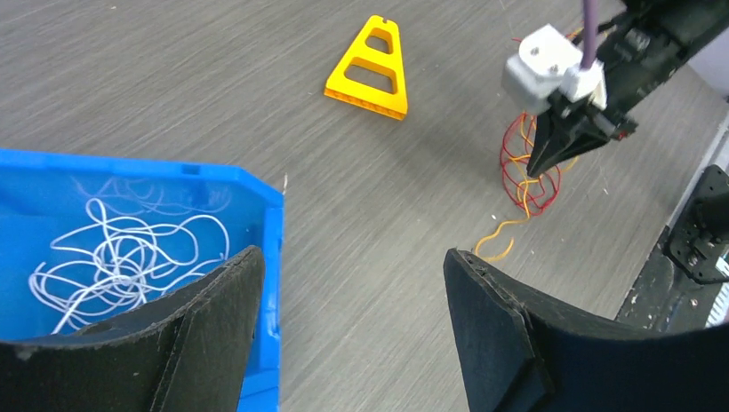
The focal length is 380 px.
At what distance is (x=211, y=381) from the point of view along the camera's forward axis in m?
0.094

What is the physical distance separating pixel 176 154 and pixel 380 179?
0.680 ft

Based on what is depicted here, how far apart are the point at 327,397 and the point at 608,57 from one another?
1.220 ft

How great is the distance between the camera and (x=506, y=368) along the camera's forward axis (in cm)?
8.8

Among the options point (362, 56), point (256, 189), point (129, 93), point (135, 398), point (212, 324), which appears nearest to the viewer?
point (135, 398)

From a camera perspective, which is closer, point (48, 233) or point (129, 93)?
point (48, 233)

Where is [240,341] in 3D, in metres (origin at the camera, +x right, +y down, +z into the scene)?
(-0.038, 0.042, 0.117)

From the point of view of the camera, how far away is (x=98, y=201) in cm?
29.4

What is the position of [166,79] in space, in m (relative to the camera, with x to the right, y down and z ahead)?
(-0.201, -0.129, 0.390)

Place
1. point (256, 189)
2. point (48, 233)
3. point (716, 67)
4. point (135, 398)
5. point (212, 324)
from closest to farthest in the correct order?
1. point (135, 398)
2. point (212, 324)
3. point (256, 189)
4. point (48, 233)
5. point (716, 67)

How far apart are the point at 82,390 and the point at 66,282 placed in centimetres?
33.1

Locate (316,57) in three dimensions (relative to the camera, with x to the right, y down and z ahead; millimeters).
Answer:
(-56, -173, 447)

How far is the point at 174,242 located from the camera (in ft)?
1.124

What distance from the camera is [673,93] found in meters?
0.619

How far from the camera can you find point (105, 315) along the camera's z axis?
311 mm

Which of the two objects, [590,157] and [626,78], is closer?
[626,78]

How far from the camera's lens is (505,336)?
89 mm

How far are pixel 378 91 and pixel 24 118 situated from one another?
1.109 ft

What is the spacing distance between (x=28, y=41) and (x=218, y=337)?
432 mm

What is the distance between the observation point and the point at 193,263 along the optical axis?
1.123 ft

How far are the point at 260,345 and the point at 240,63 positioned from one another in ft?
0.973

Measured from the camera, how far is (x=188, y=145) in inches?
14.81

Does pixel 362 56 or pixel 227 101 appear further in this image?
pixel 362 56
